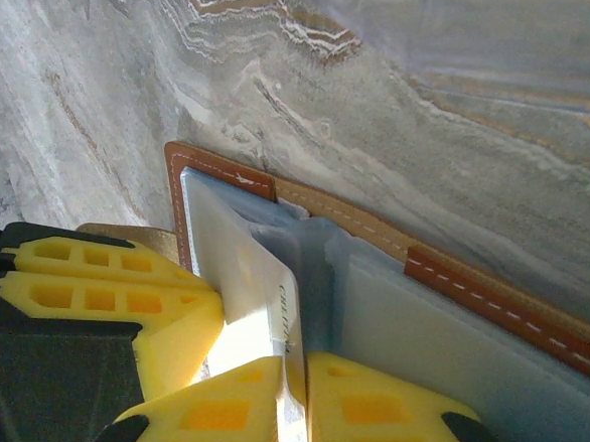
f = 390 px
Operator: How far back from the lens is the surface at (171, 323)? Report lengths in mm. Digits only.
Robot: 108
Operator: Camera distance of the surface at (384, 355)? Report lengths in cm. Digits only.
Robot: 8.0
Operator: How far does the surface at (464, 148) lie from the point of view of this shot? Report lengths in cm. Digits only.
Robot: 6.7
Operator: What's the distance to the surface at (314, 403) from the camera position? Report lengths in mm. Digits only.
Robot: 67
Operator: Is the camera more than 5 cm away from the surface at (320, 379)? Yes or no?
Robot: yes
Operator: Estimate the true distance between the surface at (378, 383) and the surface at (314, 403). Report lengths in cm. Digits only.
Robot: 1.4
